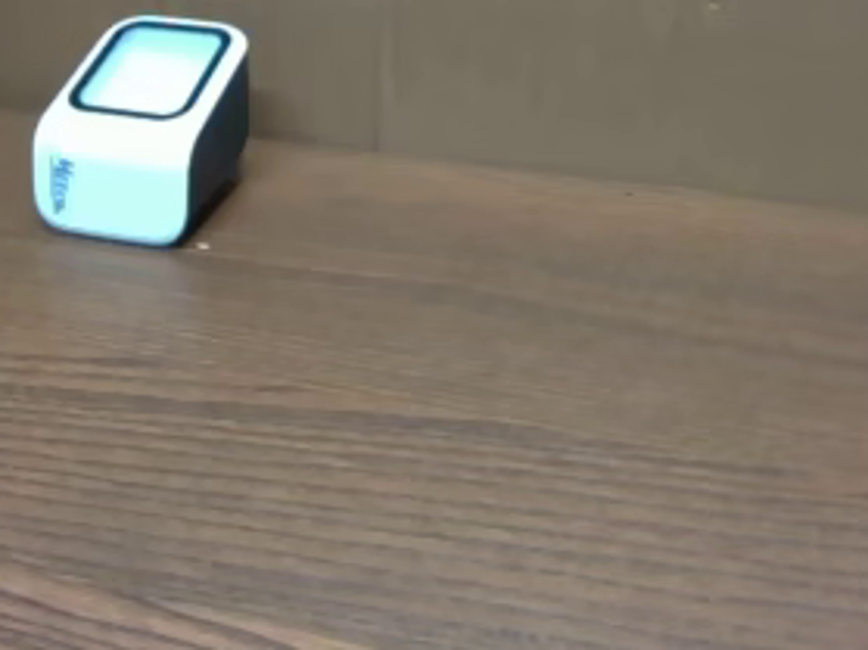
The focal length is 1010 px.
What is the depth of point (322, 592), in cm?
32.7
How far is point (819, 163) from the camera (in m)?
0.592
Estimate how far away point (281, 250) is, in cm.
53.5
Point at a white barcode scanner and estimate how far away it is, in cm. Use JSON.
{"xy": [144, 125], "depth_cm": 52.2}
